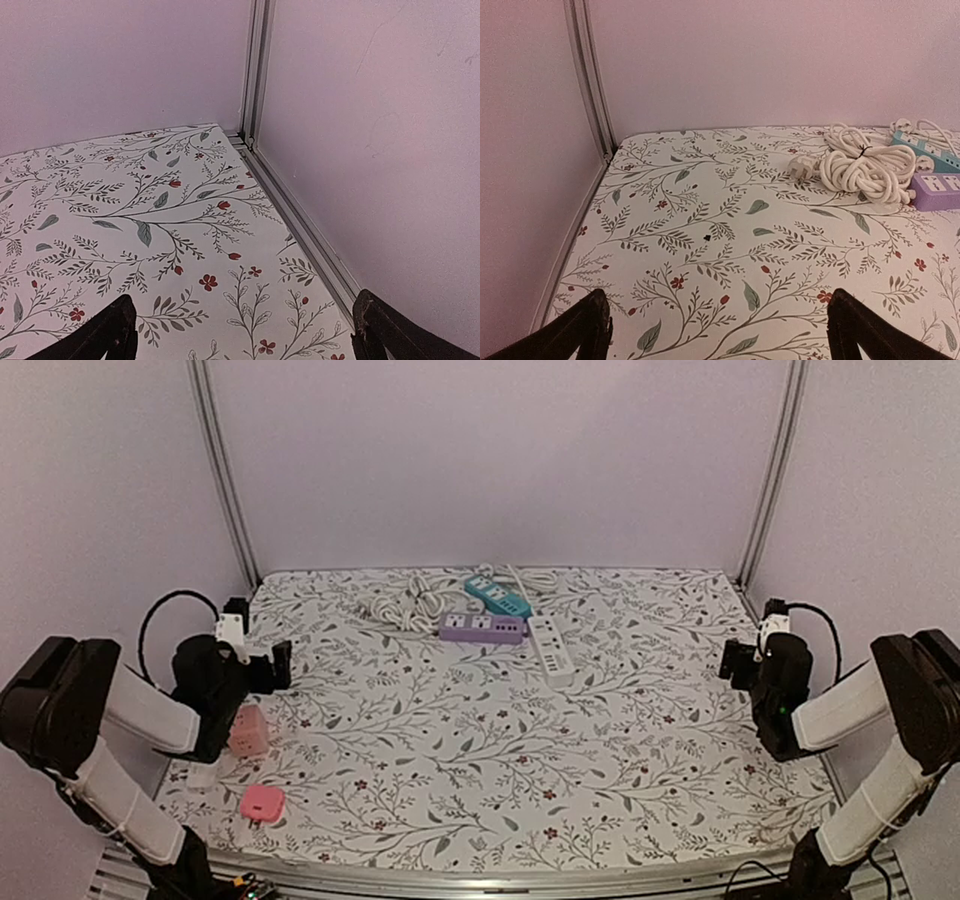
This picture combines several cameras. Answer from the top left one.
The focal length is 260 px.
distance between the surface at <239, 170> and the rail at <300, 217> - 10.8cm.
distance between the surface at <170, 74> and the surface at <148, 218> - 25.2cm.
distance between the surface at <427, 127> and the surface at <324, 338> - 19.8cm.
